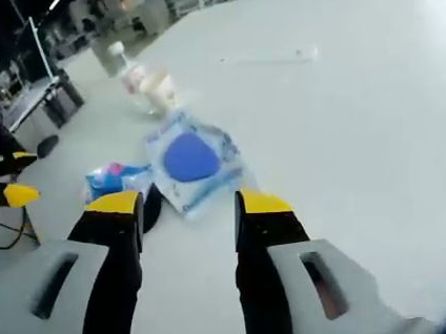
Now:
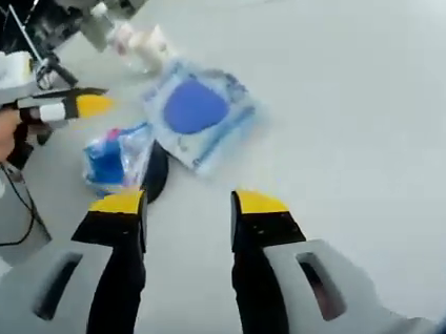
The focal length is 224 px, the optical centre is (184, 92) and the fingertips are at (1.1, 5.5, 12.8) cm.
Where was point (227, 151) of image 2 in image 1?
[214, 202]
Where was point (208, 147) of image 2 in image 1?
[198, 197]
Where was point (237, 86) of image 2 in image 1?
[230, 146]
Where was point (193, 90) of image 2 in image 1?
[191, 142]
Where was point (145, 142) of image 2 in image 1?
[145, 183]
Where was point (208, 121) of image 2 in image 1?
[202, 173]
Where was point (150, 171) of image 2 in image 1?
[147, 204]
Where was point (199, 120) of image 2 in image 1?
[193, 170]
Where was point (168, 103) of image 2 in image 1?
[168, 150]
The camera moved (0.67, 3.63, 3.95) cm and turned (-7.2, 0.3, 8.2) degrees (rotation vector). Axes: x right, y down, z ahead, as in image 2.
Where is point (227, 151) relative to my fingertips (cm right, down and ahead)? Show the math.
Same point in image 1: (214, 202)
Lens distortion: too large to triangulate
Depth ≈ 23.5 cm
Right of the camera ≈ 4.7 cm
Down from the camera ≈ 6.5 cm
From the fingertips = (right, down, depth) - fingertips = (4.7, 6.5, 23.5) - (1.1, 5.5, 12.8) = (3.6, 1.0, 10.7) cm
Between the fingers? no
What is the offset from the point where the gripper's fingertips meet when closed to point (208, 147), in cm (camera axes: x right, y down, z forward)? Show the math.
Same point in image 1: (198, 197)
Lens distortion: too large to triangulate
Depth ≈ 22.6 cm
Right of the camera ≈ 2.5 cm
Down from the camera ≈ 5.8 cm
From the fingertips = (right, down, depth) - fingertips = (2.5, 5.8, 22.6) - (1.1, 5.5, 12.8) = (1.4, 0.3, 9.8) cm
Between the fingers? no
